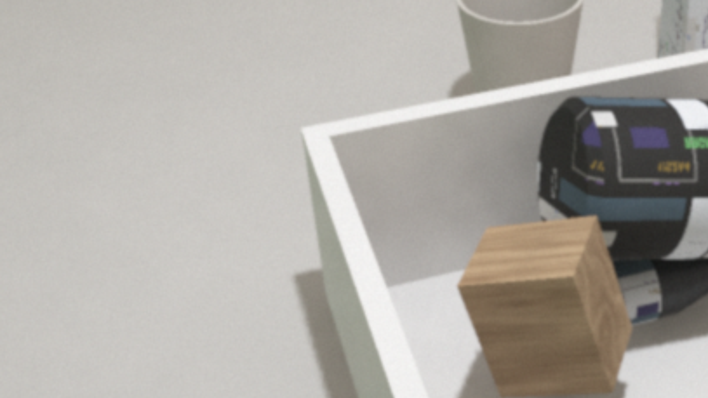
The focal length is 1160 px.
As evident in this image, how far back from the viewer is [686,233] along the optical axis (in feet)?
1.96

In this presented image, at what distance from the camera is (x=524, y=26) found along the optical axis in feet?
2.52

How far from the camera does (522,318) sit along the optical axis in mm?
560

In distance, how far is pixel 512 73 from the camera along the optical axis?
2.612ft

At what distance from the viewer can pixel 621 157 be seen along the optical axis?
0.58 meters

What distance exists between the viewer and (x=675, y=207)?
586mm

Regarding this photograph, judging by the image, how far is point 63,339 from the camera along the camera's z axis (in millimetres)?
715

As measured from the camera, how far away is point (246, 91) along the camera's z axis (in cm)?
92.7

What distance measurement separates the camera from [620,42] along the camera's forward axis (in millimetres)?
935
